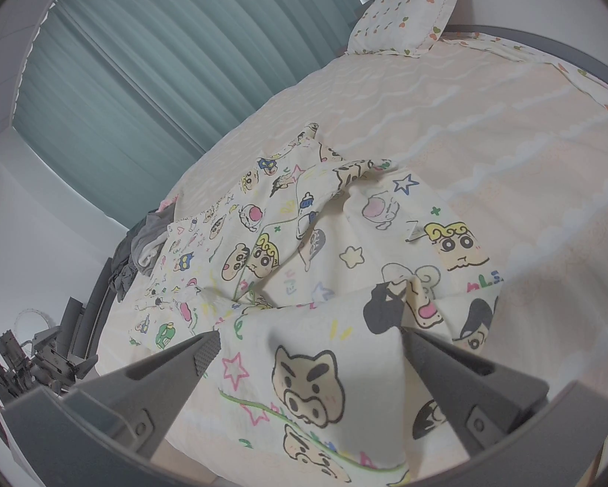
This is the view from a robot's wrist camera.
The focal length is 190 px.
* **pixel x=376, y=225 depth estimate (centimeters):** 14.8
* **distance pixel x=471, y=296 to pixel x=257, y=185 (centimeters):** 30.9
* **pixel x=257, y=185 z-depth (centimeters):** 30.8
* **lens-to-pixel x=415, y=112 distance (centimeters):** 20.4
